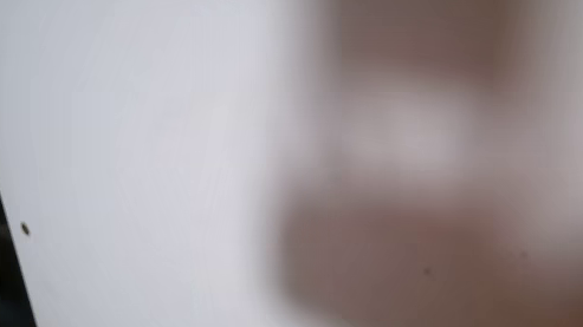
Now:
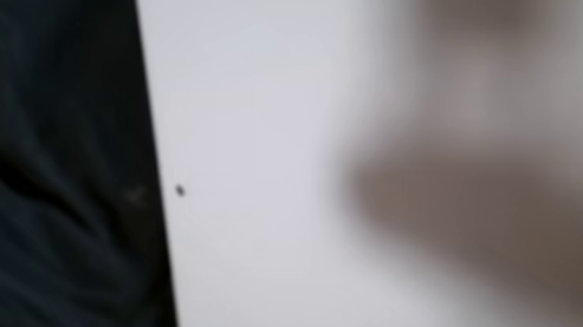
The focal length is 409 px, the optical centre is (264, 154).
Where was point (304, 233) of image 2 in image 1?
[147, 276]
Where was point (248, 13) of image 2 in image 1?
[56, 38]
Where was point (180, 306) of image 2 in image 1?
out of view
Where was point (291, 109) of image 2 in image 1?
[114, 144]
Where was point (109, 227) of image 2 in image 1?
out of view
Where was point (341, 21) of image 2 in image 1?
[144, 51]
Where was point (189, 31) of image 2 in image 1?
[4, 55]
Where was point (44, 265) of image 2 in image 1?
out of view
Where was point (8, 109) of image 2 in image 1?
out of view
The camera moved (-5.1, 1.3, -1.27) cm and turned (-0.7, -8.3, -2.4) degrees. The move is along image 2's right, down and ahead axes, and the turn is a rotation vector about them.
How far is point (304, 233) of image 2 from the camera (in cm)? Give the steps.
Same point in image 1: (147, 276)
Lens distortion: small
With the camera's turn undone = (147, 276) rotated by (0.7, 8.3, 2.4) degrees = (205, 263)
Disparity in x = 205 − 304 = -99 px
Pixels from centre = 205 − 264 = -59 px
Depth = (focal length × move right − pixels from centre × move ahead) / disparity = (409 × (-5.1) − (-59) × (-1.27)) / (-99) = (-2085.9 − 74.93) / (-99) = -2160.83 / (-99) = 21.8 cm
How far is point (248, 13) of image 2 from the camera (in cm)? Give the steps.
Same point in image 1: (56, 38)
Lens distortion: small
With the camera's turn undone = (56, 38) rotated by (0.7, 8.3, 2.4) degrees = (130, 33)
Disparity in x = 130 − 248 = -118 px
Pixels from centre = 130 − 264 = -134 px
Depth = (focal length × move right − pixels from centre × move ahead) / disparity = (409 × (-5.1) − (-134) × (-1.27)) / (-118) = (-2085.9 − 170.18) / (-118) = -2256.08 / (-118) = 19.1 cm
